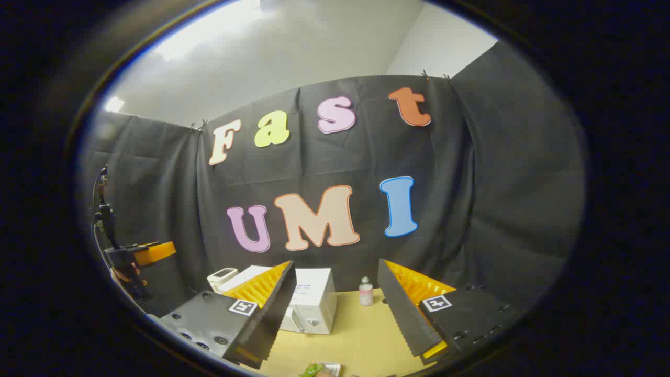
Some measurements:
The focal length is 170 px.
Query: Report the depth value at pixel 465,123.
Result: 63.3 cm.
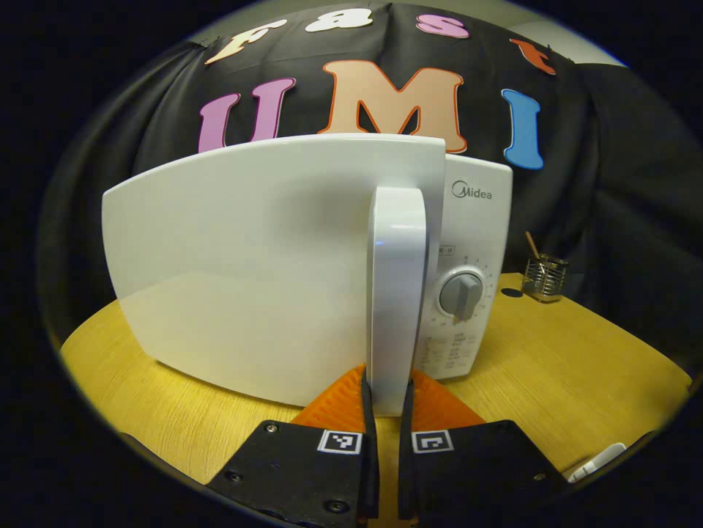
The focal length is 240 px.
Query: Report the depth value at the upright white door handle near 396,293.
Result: 7.6 cm.
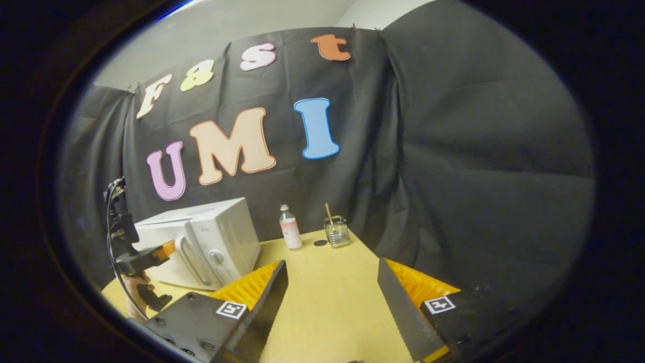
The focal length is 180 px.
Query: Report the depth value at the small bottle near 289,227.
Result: 65.0 cm.
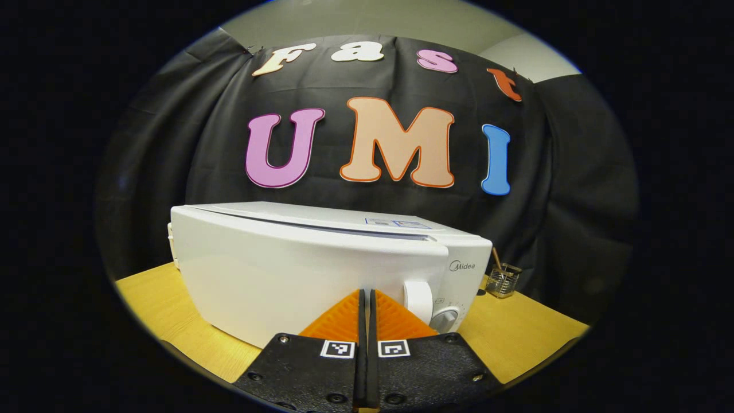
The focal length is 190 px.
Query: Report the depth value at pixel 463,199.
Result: 50.6 cm.
